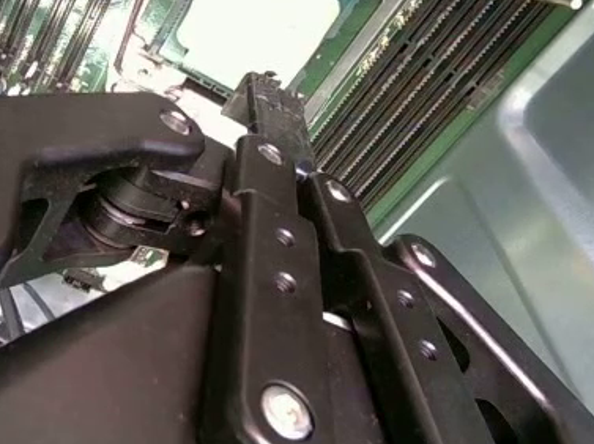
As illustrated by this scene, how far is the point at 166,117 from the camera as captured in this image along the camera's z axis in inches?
4.60

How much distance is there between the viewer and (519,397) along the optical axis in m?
0.110

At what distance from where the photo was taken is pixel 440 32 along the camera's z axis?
0.722 feet

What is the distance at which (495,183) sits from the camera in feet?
0.732

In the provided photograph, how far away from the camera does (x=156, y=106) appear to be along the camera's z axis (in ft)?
0.385

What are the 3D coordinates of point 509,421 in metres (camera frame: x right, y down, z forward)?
(0.036, 0.034, 0.110)

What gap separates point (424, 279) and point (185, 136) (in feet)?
0.175

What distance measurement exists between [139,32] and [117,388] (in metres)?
0.166

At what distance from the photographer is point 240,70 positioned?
21.3 cm

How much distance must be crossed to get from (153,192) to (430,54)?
0.465 feet

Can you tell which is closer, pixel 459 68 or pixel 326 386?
pixel 326 386

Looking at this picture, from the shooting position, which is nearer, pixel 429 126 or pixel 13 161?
pixel 13 161

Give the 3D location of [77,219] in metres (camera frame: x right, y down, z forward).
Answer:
(-0.041, 0.000, 0.113)

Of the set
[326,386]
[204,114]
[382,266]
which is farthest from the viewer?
[204,114]

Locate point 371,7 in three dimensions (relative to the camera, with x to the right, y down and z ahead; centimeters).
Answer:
(2.4, -7.2, 21.2)

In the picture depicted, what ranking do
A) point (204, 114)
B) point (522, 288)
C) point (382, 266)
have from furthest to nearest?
point (204, 114)
point (522, 288)
point (382, 266)

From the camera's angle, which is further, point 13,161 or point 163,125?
point 163,125

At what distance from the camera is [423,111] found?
23.7 cm

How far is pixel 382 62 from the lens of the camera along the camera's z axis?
0.224 metres

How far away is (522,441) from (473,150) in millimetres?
150

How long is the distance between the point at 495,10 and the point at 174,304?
0.581 feet

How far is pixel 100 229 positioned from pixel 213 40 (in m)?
0.112

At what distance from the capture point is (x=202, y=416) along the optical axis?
2.72 inches
